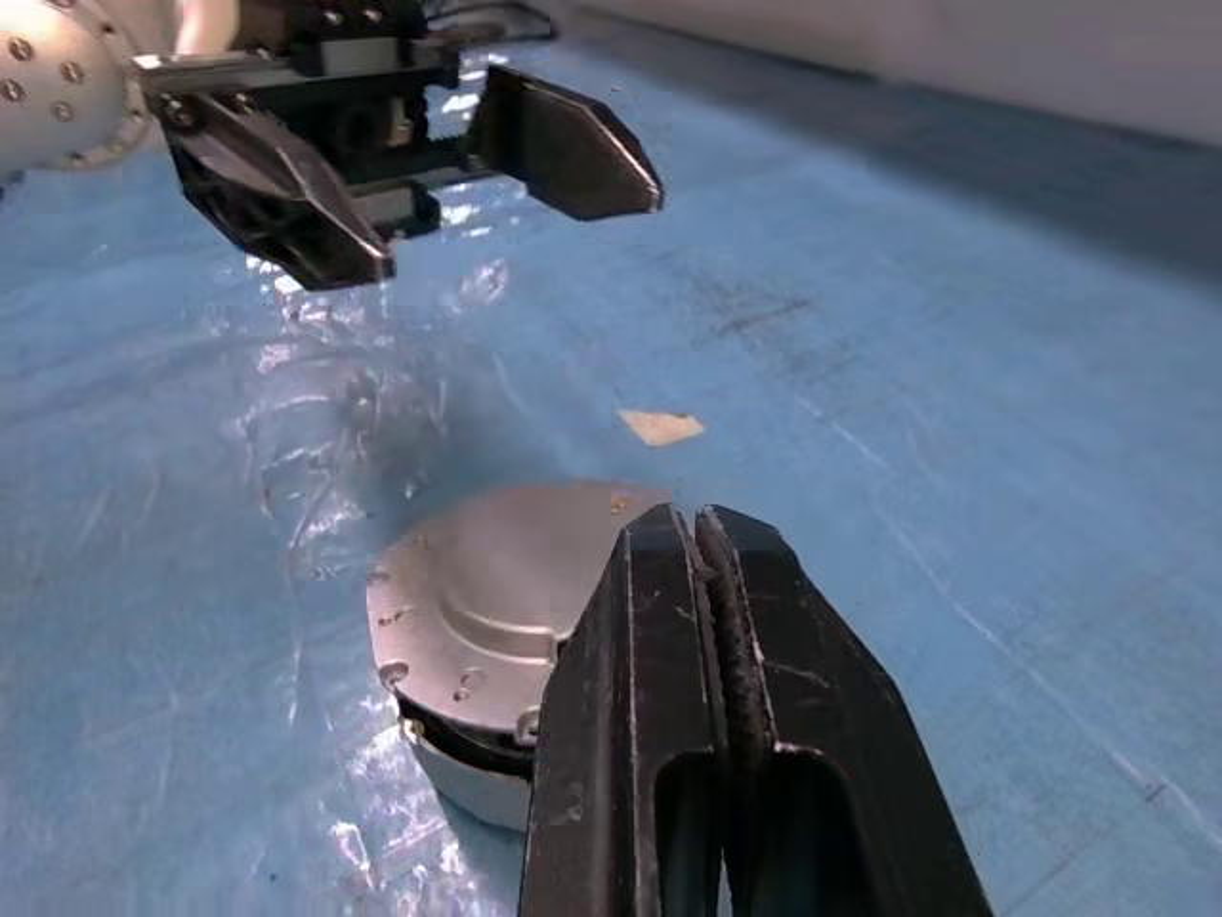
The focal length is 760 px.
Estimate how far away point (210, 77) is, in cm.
16.3
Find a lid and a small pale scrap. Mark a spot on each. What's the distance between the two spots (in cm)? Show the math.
Lid: at (506, 595), depth ≈ 18.8 cm
Small pale scrap: at (659, 426), depth ≈ 30.9 cm
Offset across the image ≈ 6.7 cm
Depth offset = 30.9 − 18.8 = 12.1 cm
Straight-line distance = √(offset across the image² + depth offset²) = √(6.7² + 12.1²) = 13.8 cm
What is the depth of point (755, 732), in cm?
6.2
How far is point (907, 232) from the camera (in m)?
0.436
